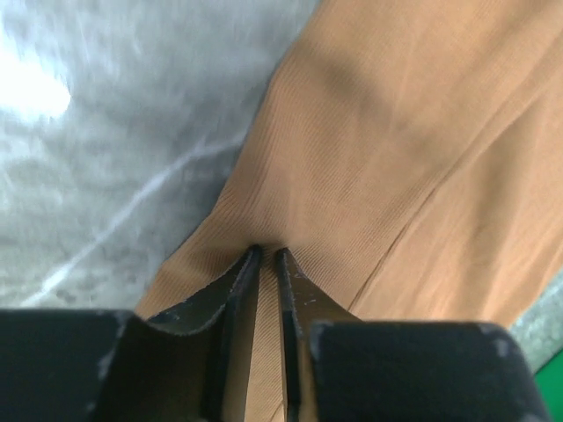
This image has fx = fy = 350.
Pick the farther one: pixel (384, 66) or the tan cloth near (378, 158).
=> The tan cloth near (378, 158)
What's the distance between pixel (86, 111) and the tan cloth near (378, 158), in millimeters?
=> 110 millimeters
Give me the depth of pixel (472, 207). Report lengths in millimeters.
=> 183 millimeters
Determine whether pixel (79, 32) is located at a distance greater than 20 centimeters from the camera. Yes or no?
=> No
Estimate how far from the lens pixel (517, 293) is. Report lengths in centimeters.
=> 24.5 centimeters
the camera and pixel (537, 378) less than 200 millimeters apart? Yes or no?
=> No
